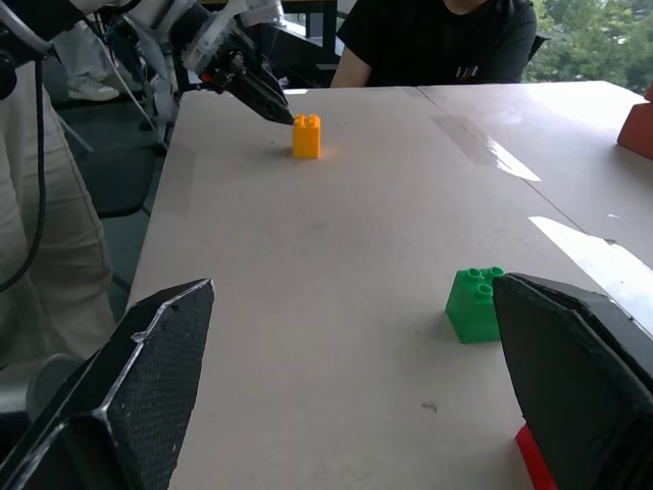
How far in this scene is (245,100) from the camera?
17.08 inches

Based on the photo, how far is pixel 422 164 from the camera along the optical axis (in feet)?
1.476

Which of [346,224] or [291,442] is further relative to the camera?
[346,224]

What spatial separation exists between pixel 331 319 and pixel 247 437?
91 millimetres

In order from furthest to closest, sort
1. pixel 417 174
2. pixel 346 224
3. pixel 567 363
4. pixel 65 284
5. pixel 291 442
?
pixel 65 284 → pixel 417 174 → pixel 346 224 → pixel 291 442 → pixel 567 363

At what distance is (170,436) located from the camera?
7.3 cm

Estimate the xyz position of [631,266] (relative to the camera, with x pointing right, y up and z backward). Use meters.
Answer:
(0.249, -0.018, -0.318)

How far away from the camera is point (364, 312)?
268 millimetres

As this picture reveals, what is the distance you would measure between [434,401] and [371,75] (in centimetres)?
80.9

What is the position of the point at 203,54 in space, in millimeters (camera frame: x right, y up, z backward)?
(-115, 187, -394)

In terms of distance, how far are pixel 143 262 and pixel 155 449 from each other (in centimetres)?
26.5

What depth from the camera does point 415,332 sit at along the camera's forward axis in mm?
256

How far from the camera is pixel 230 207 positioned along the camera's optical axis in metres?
0.367

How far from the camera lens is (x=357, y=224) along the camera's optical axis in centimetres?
35.1

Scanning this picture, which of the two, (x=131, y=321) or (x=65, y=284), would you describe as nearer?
(x=131, y=321)

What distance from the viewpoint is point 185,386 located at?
3.21 inches

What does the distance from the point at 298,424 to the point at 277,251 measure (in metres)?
0.143

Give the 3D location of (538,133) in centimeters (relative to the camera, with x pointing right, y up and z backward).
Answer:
(29.5, 15.0, -53.8)

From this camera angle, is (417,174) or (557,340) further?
(417,174)

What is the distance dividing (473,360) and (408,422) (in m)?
0.060

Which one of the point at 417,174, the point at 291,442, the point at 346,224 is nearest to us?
the point at 291,442

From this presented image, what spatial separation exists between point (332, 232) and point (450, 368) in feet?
0.489

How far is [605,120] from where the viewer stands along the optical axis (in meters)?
0.591
